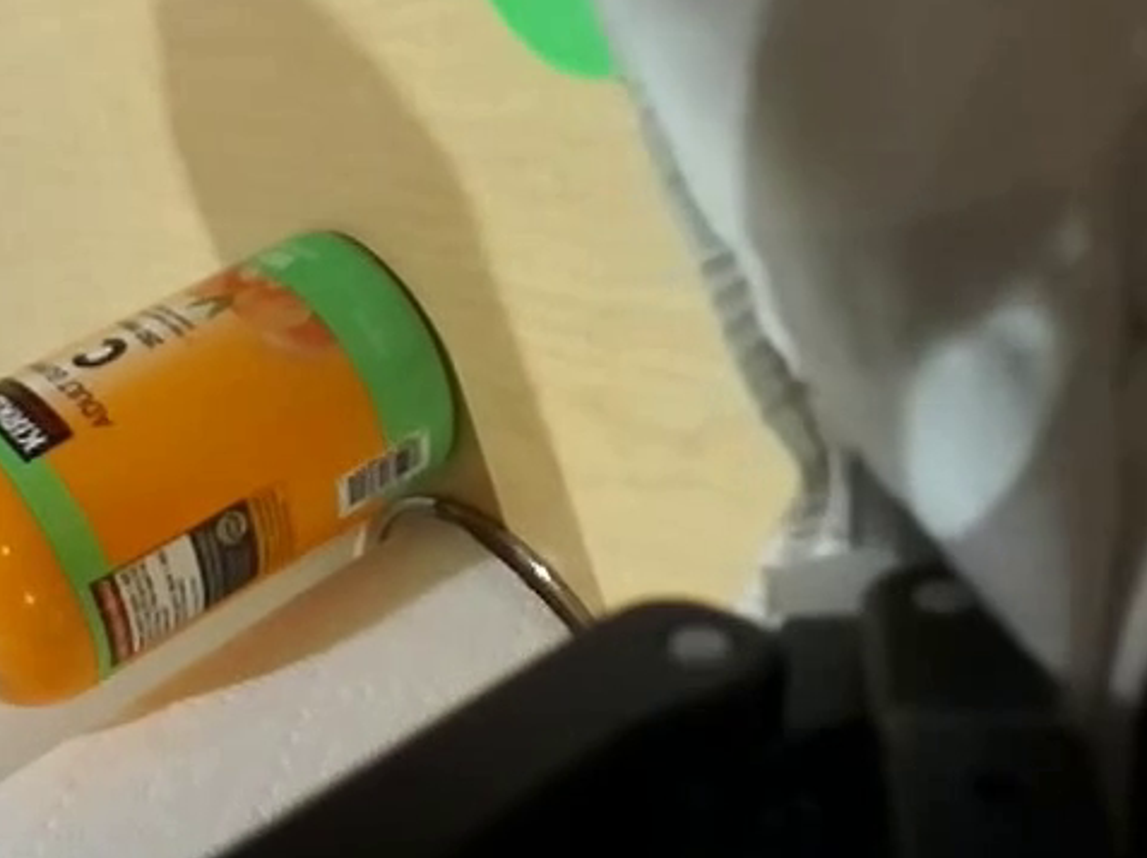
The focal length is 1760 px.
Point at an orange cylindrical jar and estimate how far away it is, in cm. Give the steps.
Location: (203, 438)
Edge pixels: (58, 352), (204, 609)
Size in pixels = √((204 - 58)² + (609 - 352)²) = 296 px
Real size ≈ 8.3 cm
Depth = focal length × real size / size in pixels = 1760 × 8.3 / 296 = 49.4 cm
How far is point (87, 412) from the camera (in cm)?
48.5
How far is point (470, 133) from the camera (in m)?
0.48
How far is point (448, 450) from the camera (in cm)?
56.6
